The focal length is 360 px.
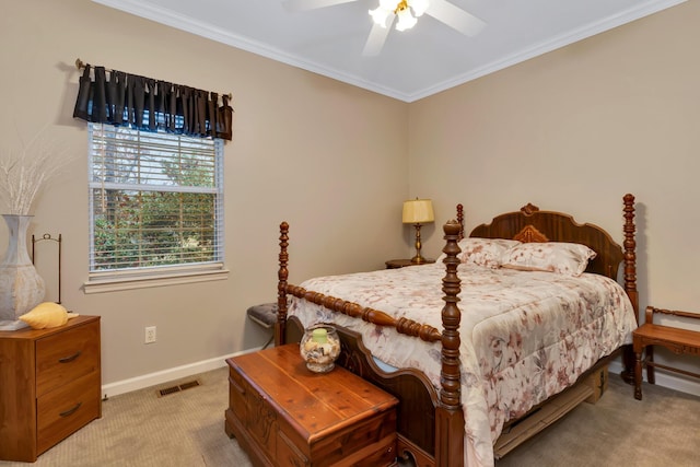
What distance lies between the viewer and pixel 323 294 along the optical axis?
216 cm

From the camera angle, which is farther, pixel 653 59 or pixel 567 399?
pixel 653 59

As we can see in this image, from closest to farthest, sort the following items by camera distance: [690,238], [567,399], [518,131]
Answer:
[567,399] → [690,238] → [518,131]

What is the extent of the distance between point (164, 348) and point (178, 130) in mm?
1655

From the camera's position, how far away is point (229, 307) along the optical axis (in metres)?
3.05

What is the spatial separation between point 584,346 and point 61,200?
3386 mm

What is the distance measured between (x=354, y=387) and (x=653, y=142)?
2.79 m

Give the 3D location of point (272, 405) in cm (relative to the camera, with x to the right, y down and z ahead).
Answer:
(-33, 74, 155)

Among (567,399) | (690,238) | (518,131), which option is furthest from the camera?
(518,131)

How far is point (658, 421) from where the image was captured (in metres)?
2.15

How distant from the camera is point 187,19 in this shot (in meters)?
2.73

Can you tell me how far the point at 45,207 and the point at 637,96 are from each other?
4232 mm

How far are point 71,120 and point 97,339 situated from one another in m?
1.43

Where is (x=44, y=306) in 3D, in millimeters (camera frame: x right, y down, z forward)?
(-1669, 400, 1959)

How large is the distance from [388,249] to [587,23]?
2.74 m

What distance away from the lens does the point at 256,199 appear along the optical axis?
317cm

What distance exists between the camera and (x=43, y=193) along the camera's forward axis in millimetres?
2289

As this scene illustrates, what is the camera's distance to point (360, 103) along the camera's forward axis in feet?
12.9

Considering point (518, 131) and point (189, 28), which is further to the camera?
point (518, 131)

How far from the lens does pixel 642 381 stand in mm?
2686

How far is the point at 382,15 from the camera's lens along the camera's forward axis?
6.84 feet

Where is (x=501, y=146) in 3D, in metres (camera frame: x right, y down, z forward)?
(1.50, -0.87, 3.55)

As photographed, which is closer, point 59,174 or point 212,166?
point 59,174
